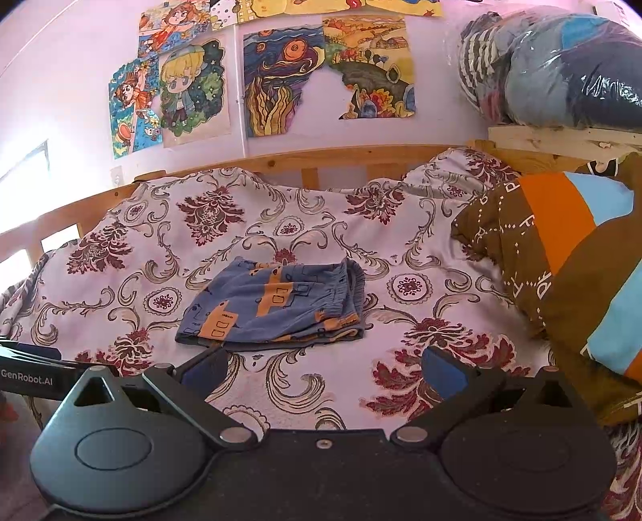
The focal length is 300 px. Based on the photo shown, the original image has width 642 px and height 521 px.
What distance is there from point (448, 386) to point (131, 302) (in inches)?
19.30

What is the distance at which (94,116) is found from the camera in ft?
2.623

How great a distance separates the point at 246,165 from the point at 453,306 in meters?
0.712

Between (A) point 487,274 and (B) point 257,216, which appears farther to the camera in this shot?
(B) point 257,216

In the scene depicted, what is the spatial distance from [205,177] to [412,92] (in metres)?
0.660

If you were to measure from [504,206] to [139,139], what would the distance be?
3.644 ft

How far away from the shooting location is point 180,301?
0.455 metres

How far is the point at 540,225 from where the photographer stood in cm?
27.1

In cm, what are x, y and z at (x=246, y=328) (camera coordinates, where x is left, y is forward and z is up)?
(9.3, 34.3, -6.1)

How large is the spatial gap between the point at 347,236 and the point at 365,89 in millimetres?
540

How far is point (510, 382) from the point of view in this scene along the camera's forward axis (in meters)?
0.072

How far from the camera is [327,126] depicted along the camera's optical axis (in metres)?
0.828

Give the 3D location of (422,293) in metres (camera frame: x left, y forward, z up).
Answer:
(-0.132, 0.395, -0.025)

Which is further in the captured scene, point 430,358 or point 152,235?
point 152,235

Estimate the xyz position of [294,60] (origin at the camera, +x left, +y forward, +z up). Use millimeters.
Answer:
(94, 742, 659)

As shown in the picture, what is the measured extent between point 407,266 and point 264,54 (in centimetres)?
78.9

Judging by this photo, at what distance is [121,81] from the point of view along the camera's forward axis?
747mm

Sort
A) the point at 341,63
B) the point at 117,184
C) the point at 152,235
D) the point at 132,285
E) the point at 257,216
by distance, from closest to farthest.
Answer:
the point at 132,285
the point at 152,235
the point at 257,216
the point at 341,63
the point at 117,184

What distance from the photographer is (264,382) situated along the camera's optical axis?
283 mm

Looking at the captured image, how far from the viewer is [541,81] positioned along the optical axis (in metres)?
0.367

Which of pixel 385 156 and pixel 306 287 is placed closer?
pixel 306 287

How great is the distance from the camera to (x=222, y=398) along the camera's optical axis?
10.41 inches

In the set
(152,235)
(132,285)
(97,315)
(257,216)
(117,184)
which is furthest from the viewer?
(117,184)
